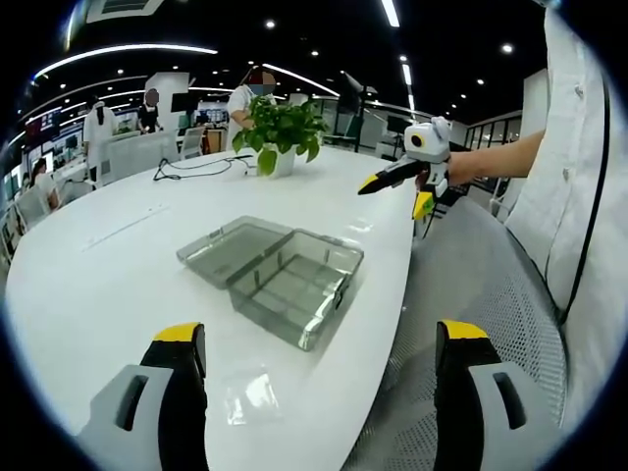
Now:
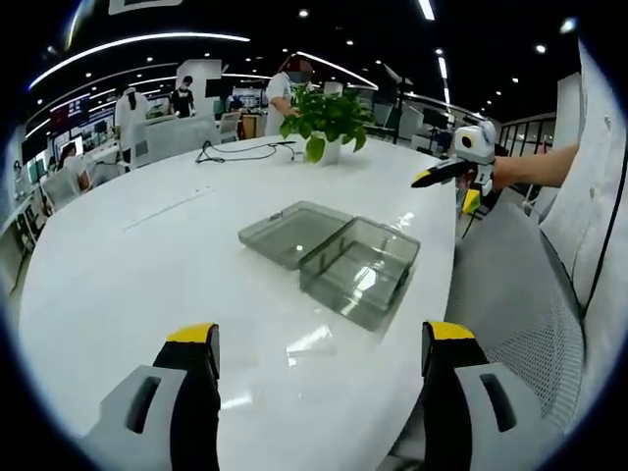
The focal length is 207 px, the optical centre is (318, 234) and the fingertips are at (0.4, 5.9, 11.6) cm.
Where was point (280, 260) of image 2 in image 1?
[211, 280]
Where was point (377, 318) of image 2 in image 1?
[313, 337]
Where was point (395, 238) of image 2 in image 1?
[337, 250]
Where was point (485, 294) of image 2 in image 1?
[446, 302]
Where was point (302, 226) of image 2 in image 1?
[242, 242]
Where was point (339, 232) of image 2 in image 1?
[274, 246]
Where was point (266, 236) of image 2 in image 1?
[205, 255]
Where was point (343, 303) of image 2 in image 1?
[277, 323]
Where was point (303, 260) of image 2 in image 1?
[232, 279]
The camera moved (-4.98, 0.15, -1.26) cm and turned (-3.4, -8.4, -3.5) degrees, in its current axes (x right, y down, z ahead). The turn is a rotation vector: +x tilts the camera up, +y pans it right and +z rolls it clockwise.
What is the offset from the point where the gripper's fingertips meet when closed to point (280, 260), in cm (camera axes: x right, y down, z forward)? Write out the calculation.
Same point in image 1: (211, 280)
Lens distortion: too large to triangulate
Estimated depth ≈ 25.8 cm
Right of the camera = (x - centre x) × depth / focal length = (280 - 318) × 25.8 / 207 = -4.7 cm
Down from the camera = (y - centre y) × depth / focal length = (260 - 234) × 25.8 / 207 = 3.2 cm
From the fingertips = (right, down, depth) - fingertips = (-4.7, 3.2, 25.8) - (0.4, 5.9, 11.6) = (-5.1, -2.7, 14.2) cm
Would the fingertips close on that exact spot? no
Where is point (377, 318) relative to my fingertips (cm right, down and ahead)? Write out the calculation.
Same point in image 1: (313, 337)
Lens distortion: too large to triangulate
Estimated depth ≈ 19.9 cm
Right of the camera ≈ 6.2 cm
Down from the camera ≈ 8.8 cm
From the fingertips = (right, down, depth) - fingertips = (6.2, 8.8, 19.9) - (0.4, 5.9, 11.6) = (5.8, 2.9, 8.3) cm
Would the fingertips close on that exact spot? no
